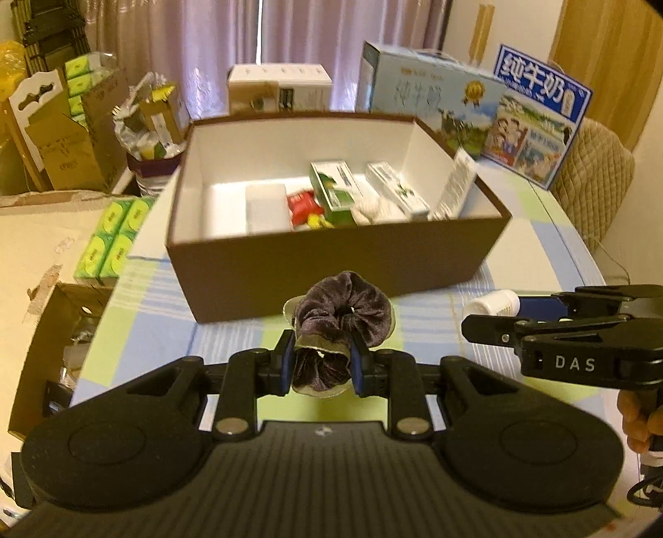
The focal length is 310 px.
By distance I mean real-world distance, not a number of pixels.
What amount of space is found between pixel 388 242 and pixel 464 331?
11.3cm

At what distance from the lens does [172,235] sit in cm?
23.2

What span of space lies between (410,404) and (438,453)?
18 millimetres

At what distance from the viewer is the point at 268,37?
112.3 cm

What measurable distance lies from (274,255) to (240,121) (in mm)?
245

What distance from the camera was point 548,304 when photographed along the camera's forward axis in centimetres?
17.9

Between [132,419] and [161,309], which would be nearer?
[132,419]

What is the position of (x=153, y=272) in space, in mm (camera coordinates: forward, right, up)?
(340, -208, -11)

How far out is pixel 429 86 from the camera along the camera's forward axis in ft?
1.553

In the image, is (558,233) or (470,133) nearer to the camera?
(558,233)

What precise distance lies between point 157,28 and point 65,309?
138.6 centimetres

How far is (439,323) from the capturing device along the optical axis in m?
0.335

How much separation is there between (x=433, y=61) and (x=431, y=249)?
1.281ft

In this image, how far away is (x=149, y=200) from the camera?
69.7 centimetres

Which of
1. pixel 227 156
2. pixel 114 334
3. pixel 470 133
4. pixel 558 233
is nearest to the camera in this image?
pixel 114 334

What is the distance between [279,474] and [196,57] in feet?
5.480

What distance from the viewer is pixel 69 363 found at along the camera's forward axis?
45.3cm

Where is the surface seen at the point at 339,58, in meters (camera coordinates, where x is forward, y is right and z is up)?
(1.245, 0.075, 0.982)

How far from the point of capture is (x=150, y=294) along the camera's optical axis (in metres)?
0.318

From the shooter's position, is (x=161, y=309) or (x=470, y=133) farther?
(x=470, y=133)

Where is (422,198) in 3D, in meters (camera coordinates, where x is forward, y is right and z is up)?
(0.440, 0.147, 0.097)

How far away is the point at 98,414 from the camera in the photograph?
0.172 feet

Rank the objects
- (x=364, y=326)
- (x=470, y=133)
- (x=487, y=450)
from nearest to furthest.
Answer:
(x=487, y=450)
(x=364, y=326)
(x=470, y=133)
